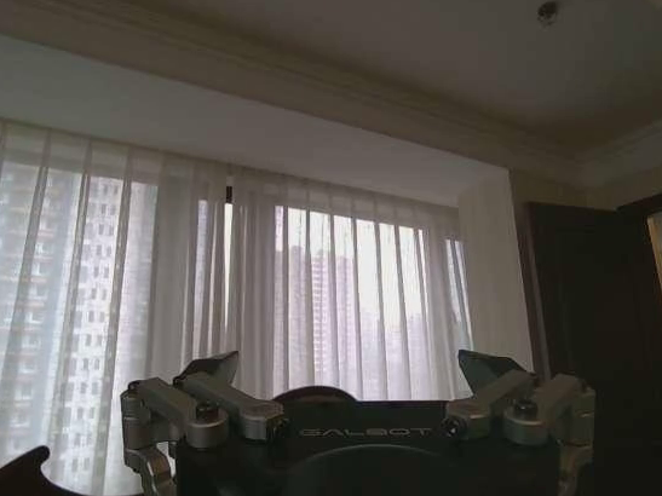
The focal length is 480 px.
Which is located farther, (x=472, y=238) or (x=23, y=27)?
(x=472, y=238)

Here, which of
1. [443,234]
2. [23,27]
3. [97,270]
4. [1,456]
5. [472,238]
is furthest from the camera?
[443,234]

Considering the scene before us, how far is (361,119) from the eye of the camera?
7.293ft

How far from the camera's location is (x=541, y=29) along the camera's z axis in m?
1.89

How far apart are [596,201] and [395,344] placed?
59.94 inches

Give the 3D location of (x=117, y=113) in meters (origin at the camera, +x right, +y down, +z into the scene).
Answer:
(-0.951, -0.603, 2.114)

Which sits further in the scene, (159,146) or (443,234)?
(443,234)

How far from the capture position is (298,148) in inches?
96.29

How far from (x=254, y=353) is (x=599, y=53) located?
2.20 m

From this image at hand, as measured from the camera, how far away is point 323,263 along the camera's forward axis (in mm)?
3015

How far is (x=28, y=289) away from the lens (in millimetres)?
2168

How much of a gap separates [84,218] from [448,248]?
7.978 ft

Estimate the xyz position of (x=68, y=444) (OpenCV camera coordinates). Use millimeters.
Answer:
(-1171, 878, 2095)

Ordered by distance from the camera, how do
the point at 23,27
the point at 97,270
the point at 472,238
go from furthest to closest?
1. the point at 472,238
2. the point at 97,270
3. the point at 23,27

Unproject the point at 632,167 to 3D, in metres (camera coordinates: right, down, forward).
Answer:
(1.738, -0.464, 2.754)

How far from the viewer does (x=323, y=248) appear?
9.978 feet

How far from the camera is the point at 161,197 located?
2584 millimetres

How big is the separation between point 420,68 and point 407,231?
56.42 inches

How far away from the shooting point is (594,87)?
2.30 metres

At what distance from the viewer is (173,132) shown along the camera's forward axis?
2.31 m

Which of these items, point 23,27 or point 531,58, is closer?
point 23,27

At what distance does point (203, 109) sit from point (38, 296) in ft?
3.81

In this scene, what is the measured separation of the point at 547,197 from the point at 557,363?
1.00 metres
